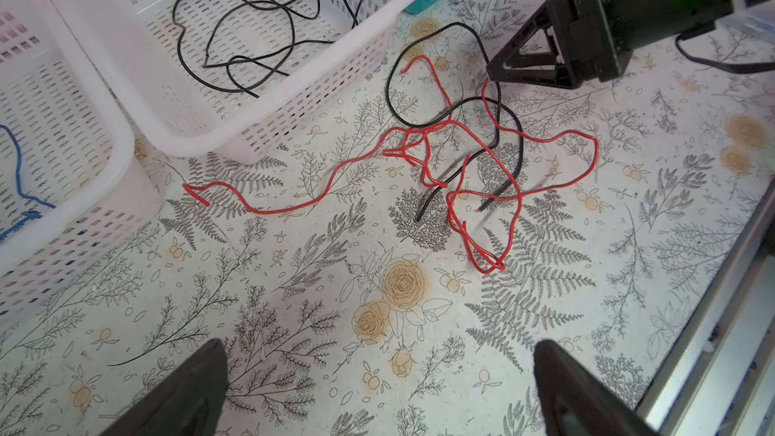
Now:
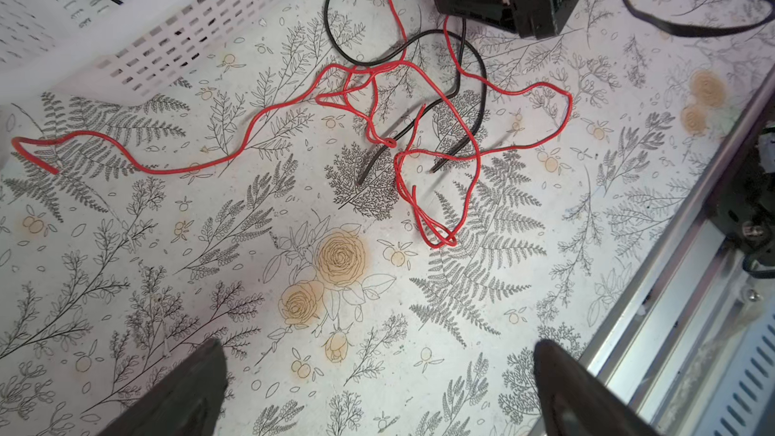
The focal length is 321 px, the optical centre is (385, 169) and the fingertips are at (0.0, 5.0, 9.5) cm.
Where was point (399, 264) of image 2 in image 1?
[454, 290]
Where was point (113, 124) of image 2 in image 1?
[234, 178]
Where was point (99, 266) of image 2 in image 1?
[218, 284]
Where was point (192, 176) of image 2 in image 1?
[287, 215]
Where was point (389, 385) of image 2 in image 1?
[450, 403]
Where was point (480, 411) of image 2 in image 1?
out of view
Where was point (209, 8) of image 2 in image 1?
[310, 93]
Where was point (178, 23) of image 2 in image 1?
[291, 103]
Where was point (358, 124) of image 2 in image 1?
[415, 173]
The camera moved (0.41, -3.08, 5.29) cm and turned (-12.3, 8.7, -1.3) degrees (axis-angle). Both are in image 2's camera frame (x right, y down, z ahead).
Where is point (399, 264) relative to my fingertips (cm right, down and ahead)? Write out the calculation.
Match in image 1: (454, 290)
Lens distortion: small
With the camera's turn undone = (454, 290) rotated by (12.3, -8.7, 1.3) degrees = (400, 215)
Shift in y = 215 − 264 = -49 px
Pixels from centre = 215 − 169 = 46 px
Depth = (focal length × move down − pixels from centre × move ahead) / shift = (321 × (-3.08) − 46 × 5.29) / (-49) = (-988.68 − 243.34) / (-49) = -1232.02 / (-49) = 25.1 cm
Right of the camera ≈ 1.1 cm
Down from the camera ≈ 6.9 cm
Offset = (right, down, depth) − fingertips = (1.1, 6.9, 25.1) − (0.0, 5.0, 9.5) = (1.1, 1.9, 15.6) cm
Would the fingertips close on that exact spot? no
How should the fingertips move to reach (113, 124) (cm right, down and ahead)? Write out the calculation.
Match in image 1: (234, 178)
Lens distortion: small
With the camera's turn undone = (234, 178) rotated by (12.3, -8.7, 1.3) degrees = (166, 101)
Shift in x = 166 − 113 = 53 px
Pixels from centre = 166 − 385 = -219 px
Depth = (focal length × move right − pixels from centre × move ahead) / shift = (321 × 0.41 − (-219) × 5.29) / 53 = (131.61 − (-1158.51)) / 53 = 1290.12 / 53 = 24.3 cm
Right of the camera = (x − centre x) × depth / focal length = (113 − 385) × 24.3 / 321 = -20.6 cm
Down from the camera = (y − centre y) × depth / focal length = (124 − 169) × 24.3 / 321 = -3.4 cm
Offset = (right, down, depth) − fingertips = (-20.6, -3.4, 24.3) − (0.0, 5.0, 9.5) = (-20.6, -8.4, 14.8) cm
Would the fingertips close on that exact spot? no
